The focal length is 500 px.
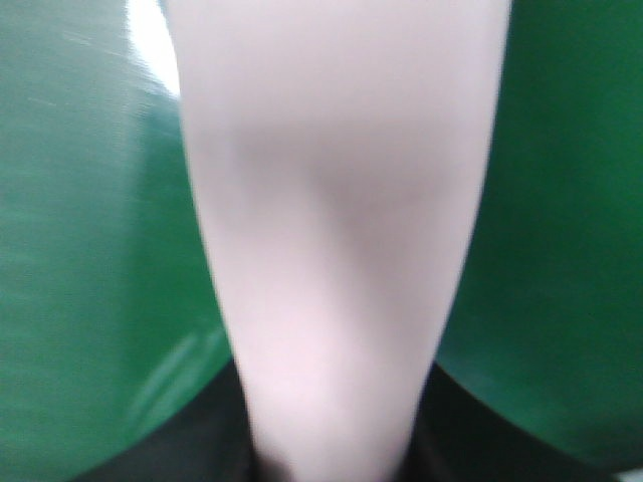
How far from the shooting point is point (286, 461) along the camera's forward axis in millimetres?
81

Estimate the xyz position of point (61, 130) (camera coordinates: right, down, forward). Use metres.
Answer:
(-0.111, -0.041, 0.215)

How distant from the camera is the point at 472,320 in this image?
0.229 meters

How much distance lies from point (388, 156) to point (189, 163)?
117 mm

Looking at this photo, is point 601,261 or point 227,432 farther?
point 601,261

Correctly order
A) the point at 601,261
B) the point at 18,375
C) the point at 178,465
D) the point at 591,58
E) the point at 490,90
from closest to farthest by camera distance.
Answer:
the point at 178,465 → the point at 490,90 → the point at 591,58 → the point at 601,261 → the point at 18,375

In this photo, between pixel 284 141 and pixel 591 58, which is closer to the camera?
pixel 284 141

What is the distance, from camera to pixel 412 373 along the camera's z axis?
79mm

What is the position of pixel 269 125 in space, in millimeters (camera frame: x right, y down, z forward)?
(-8, -15, 74)

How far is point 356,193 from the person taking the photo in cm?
7.1

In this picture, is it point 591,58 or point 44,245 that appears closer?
point 591,58

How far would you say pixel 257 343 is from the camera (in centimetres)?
7.9

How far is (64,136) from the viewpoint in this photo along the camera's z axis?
21.6cm

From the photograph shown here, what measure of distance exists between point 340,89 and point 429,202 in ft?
0.074

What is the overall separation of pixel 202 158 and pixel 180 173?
0.122 metres

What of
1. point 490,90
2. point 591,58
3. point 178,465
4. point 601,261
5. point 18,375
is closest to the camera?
point 178,465

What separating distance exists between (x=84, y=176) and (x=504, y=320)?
197 millimetres

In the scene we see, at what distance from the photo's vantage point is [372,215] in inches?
2.87

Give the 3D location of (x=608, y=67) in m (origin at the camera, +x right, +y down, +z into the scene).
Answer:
(0.111, -0.061, 0.197)

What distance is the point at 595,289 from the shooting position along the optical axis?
221 millimetres

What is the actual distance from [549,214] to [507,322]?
0.052 meters

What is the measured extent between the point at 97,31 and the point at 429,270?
184 millimetres

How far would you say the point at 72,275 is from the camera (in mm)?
233
